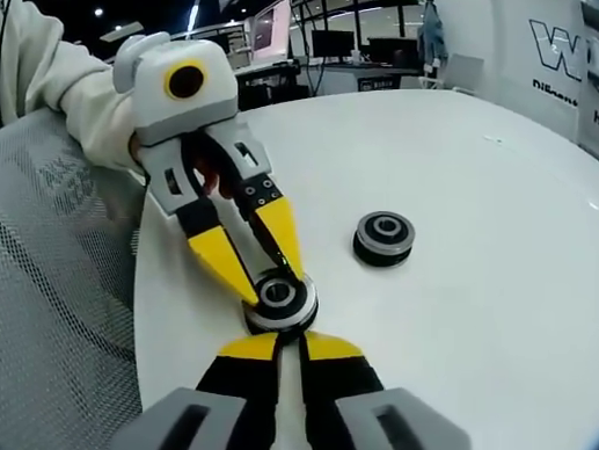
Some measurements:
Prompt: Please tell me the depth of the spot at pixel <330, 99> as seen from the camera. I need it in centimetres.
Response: 61.0 centimetres

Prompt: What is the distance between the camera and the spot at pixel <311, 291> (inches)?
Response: 5.1 inches

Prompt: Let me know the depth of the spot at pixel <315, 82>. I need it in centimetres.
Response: 220.8 centimetres

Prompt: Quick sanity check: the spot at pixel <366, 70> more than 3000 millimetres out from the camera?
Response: no

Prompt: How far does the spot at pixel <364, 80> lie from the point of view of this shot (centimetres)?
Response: 180.8 centimetres

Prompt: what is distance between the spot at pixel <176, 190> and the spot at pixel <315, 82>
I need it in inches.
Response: 99.5 inches

